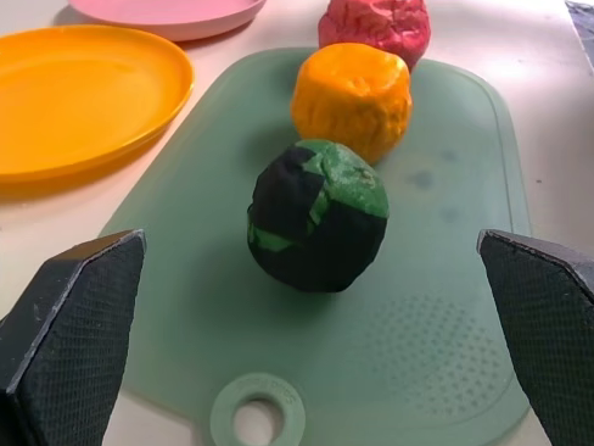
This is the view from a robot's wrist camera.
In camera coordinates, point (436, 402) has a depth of 18.5cm.
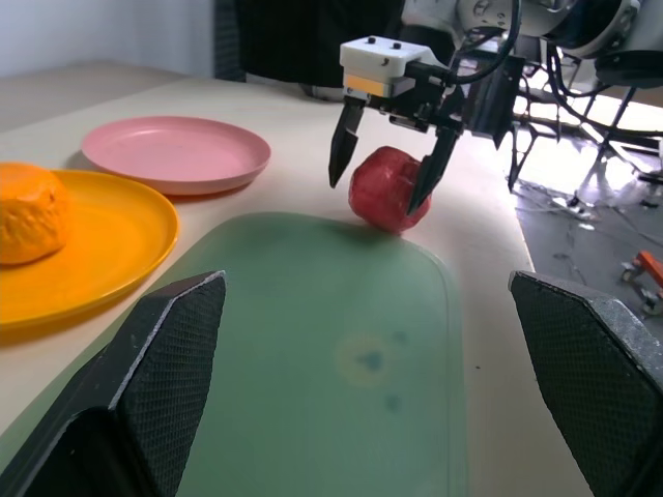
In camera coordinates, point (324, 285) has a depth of 30.4cm.
